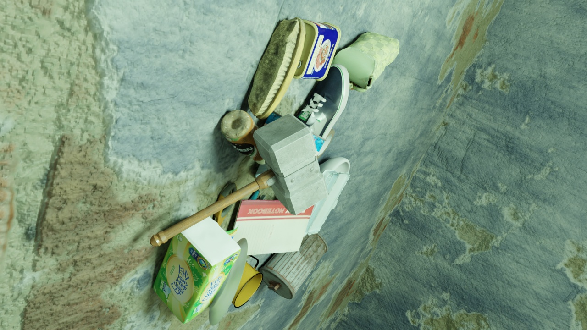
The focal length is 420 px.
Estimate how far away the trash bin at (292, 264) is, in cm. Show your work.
Edge pixels: (317, 234), (275, 292)
Physical size across the view ≈ 22.3 cm
Size in the image = sqrt((317 - 275)^2 + (292 - 234)^2) = 72 px
Distance = focal length * physical size / size in the image = 420 * 22.3 / 72 = 130.1 cm
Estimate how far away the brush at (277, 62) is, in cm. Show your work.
Edge pixels: (297, 17), (257, 118)
Physical size across the view ≈ 19.7 cm
Size in the image = sqrt((297 - 257)^2 + (118 - 17)^2) = 109 px
Distance = focal length * physical size / size in the image = 420 * 19.7 / 109 = 75.9 cm
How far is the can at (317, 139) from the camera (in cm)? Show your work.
Edge pixels: (268, 116), (324, 149)
Physical size across the view ≈ 13.5 cm
Size in the image = sqrt((324 - 268)^2 + (149 - 116)^2) = 65 px
Distance = focal length * physical size / size in the image = 420 * 13.5 / 65 = 87.2 cm
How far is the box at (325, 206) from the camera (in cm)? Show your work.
Edge pixels: (337, 172), (306, 235)
Physical size across the view ≈ 19.1 cm
Size in the image = sqrt((337 - 306)^2 + (235 - 172)^2) = 70 px
Distance = focal length * physical size / size in the image = 420 * 19.1 / 70 = 114.6 cm
